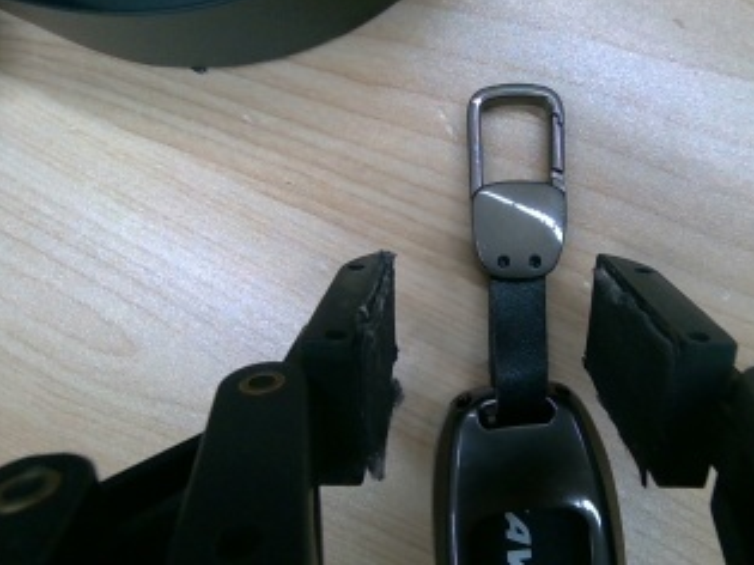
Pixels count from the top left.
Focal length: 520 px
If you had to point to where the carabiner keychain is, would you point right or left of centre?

right

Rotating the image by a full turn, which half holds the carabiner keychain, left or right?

right

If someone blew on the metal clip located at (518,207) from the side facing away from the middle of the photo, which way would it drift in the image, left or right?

left

